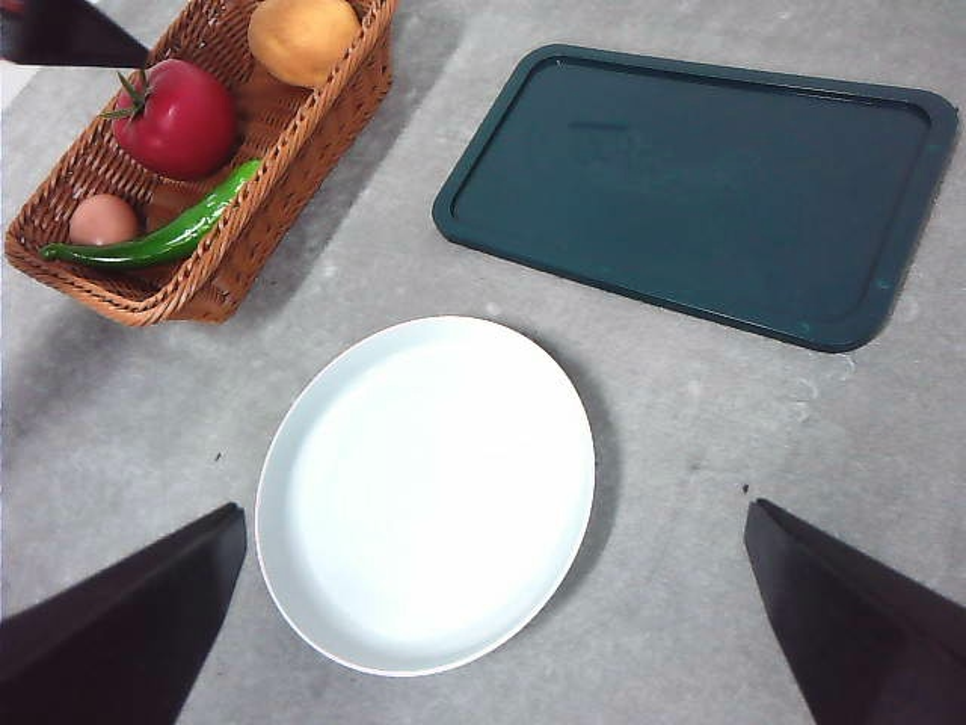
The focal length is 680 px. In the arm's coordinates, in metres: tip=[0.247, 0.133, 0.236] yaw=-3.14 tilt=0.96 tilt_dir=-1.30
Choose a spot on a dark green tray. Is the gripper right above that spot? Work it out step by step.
Dark green tray: pixel (704, 188)
Going straight down, the gripper lands at: (663, 670)
Gap right in the picture ≈ 0.054 m
Gap up in the picture ≈ 0.248 m
Picture right, in the arm's axes = (cos(yaw), sin(yaw)) = (cos(-3.14), sin(-3.14)) = (-1.000, -0.002)
Picture up, in the arm's axes = (-sin(yaw), cos(yaw)) = (0.002, -1.000)
Move = gap right × picture right + gap up × picture up = 0.054 × (-1.000, -0.002) + 0.248 × (0.002, -1.000) = (-0.054, -0.248) m
Target = tip + move = (0.247, 0.133) + (-0.054, -0.248) = (0.193, -0.115) m
Length of the move = √((-0.054)² + (-0.248)²) = 0.254 m
Lined up (within 0.02 m)? 0.254 ≥ 0.02, so no
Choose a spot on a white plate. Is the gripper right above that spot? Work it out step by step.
White plate: pixel (426, 491)
Going straight down, the gripper lands at: (663, 670)
Gap right in the picture ≈ -0.110 m
Gap up in the picture ≈ 0.087 m
Picture right, in the arm's axes = (cos(yaw), sin(yaw)) = (cos(-3.14), sin(-3.14)) = (-1.000, -0.002)
Picture up, in the arm's axes = (-sin(yaw), cos(yaw)) = (0.002, -1.000)
Move = gap right × picture right + gap up × picture up = -0.110 × (-1.000, -0.002) + 0.087 × (0.002, -1.000) = (0.110, -0.087) m
Target = tip + move = (0.247, 0.133) + (0.110, -0.087) = (0.357, 0.046) m
Length of the move = √(0.110² + (-0.087)²) = 0.140 m
Lined up (within 0.02 m)? 0.140 ≥ 0.02, so no
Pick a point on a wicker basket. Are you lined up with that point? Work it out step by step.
Wicker basket: pixel (310, 142)
Going straight down, the gripper lands at: (663, 670)
Gap right in the picture ≈ -0.184 m
Gap up in the picture ≈ 0.319 m
Picture right, in the arm's axes = (cos(yaw), sin(yaw)) = (cos(-3.14), sin(-3.14)) = (-1.000, -0.002)
Picture up, in the arm's axes = (-sin(yaw), cos(yaw)) = (0.002, -1.000)
Move = gap right × picture right + gap up × picture up = -0.184 × (-1.000, -0.002) + 0.319 × (0.002, -1.000) = (0.185, -0.319) m
Target = tip + move = (0.247, 0.133) + (0.185, -0.319) = (0.432, -0.186) m
Length of the move = √(0.185² + (-0.319)²) = 0.369 m
Lined up (within 0.02 m)? 0.369 ≥ 0.02, so no
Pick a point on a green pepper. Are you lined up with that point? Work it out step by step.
Green pepper: pixel (159, 236)
Going straight down, the gripper lands at: (663, 670)
Gap right in the picture ≈ -0.290 m
Gap up in the picture ≈ 0.264 m
Picture right, in the arm's axes = (cos(yaw), sin(yaw)) = (cos(-3.14), sin(-3.14)) = (-1.000, -0.002)
Picture up, in the arm's axes = (-sin(yaw), cos(yaw)) = (0.002, -1.000)
Move = gap right × picture right + gap up × picture up = -0.290 × (-1.000, -0.002) + 0.264 × (0.002, -1.000) = (0.291, -0.263) m
Target = tip + move = (0.247, 0.133) + (0.291, -0.263) = (0.538, -0.130) m
Length of the move = √(0.291² + (-0.263)²) = 0.392 m
Lined up (within 0.02 m)? 0.392 ≥ 0.02, so no
